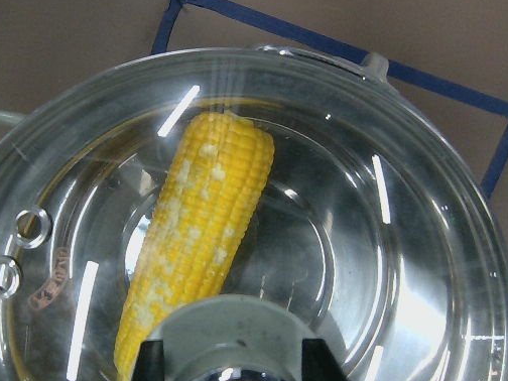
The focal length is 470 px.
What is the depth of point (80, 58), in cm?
31.5
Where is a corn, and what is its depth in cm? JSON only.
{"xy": [201, 226], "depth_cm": 23.1}
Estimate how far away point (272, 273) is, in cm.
30.0
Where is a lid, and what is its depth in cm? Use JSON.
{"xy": [358, 256], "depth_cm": 27.6}
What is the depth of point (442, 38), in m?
0.306
